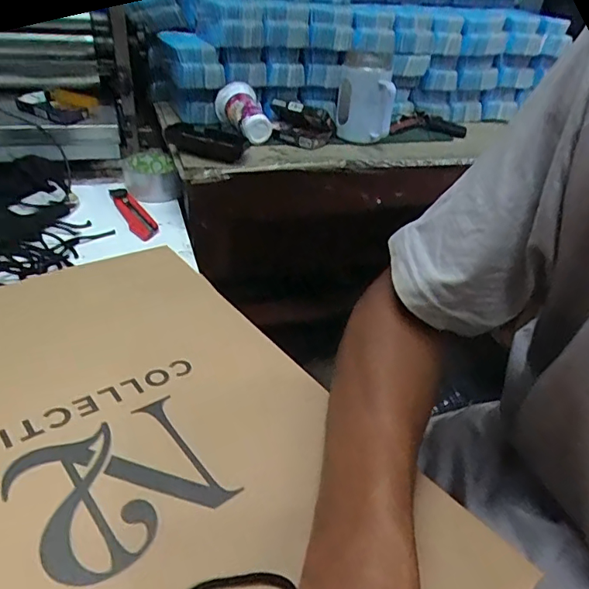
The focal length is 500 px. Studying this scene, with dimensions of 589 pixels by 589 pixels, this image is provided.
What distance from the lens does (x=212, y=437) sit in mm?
356

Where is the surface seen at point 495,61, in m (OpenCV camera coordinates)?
(0.379, -0.439, 0.935)

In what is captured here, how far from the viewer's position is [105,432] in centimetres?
34.1

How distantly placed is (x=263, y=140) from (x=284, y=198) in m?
0.118

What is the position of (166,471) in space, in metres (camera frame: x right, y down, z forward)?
(-0.085, 0.117, 0.329)

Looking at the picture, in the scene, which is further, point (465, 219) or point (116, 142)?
point (116, 142)

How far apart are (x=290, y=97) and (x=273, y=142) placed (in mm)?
108

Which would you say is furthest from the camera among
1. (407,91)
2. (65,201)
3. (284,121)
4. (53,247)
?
(407,91)

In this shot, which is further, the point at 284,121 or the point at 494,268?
the point at 284,121

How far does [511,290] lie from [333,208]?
42.9cm

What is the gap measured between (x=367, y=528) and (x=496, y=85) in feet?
3.120

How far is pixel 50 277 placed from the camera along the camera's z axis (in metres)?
0.454

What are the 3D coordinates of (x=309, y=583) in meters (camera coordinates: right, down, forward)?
(0.007, 0.136, 0.233)

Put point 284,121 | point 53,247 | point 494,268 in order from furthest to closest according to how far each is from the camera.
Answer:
point 284,121
point 53,247
point 494,268

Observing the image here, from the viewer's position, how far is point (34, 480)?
304 mm

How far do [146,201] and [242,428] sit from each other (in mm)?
496

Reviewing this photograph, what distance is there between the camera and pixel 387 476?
264mm

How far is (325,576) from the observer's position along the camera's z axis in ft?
0.755

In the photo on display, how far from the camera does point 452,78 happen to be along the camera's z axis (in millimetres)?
918

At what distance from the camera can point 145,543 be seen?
288mm

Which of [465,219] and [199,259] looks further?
[199,259]

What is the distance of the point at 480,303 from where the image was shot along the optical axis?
1.102ft

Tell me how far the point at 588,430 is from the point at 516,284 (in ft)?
0.320
